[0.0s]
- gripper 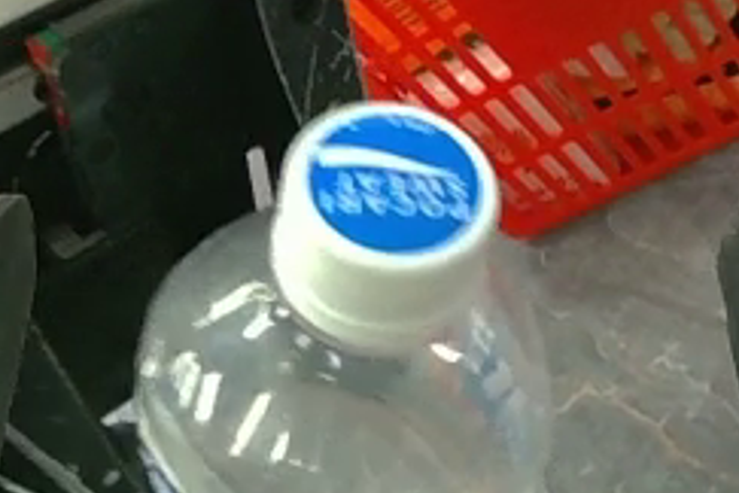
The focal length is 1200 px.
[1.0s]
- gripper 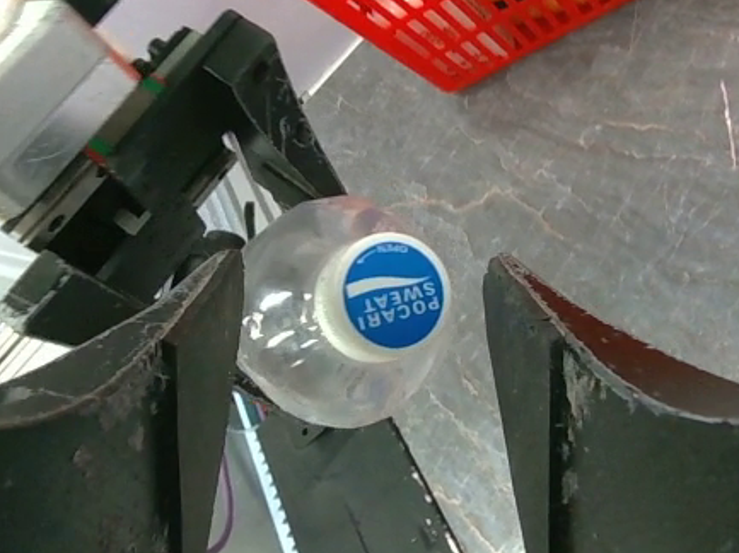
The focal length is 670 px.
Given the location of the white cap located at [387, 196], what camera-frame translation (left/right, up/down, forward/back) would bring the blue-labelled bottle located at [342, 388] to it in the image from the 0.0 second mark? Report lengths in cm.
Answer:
right 0.7 cm, up 3.0 cm, back 1.6 cm
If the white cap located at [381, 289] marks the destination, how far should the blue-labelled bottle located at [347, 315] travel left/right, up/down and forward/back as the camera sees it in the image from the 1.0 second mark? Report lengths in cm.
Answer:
right 0.8 cm, up 0.5 cm, forward 0.3 cm
